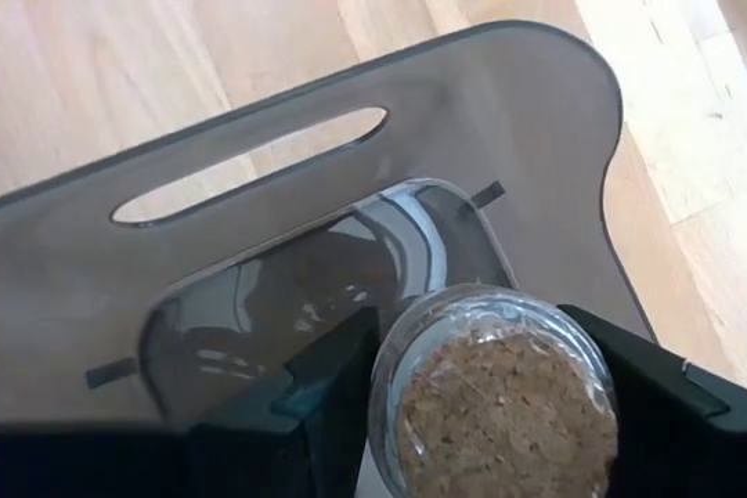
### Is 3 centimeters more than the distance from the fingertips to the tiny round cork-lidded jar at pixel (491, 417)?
Nope.

